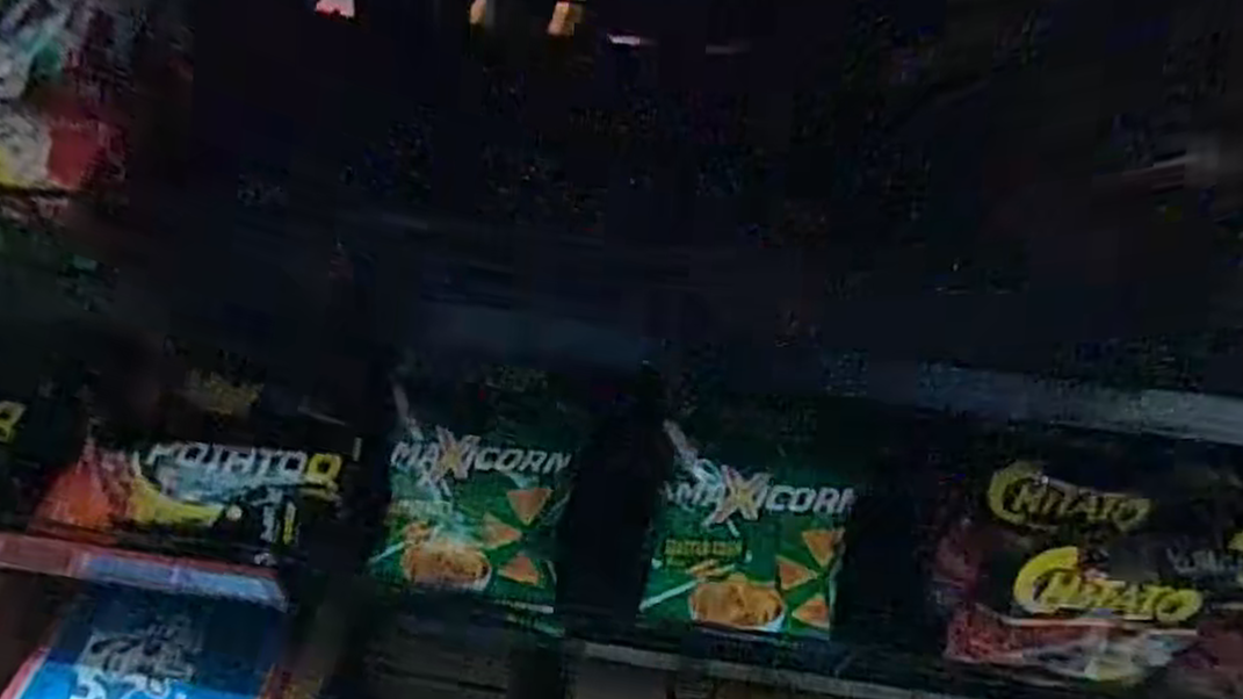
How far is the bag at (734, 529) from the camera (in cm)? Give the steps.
Opposite edges: (658, 519), (843, 547)
Real size ≈ 11.7 cm
Apparent size = √((843 − 658)² + (547 − 519)²) = 187 px
Focal length ≈ 880 px
Depth = focal length × real size / apparent size = 880 × 11.7 / 187 = 55.1 cm
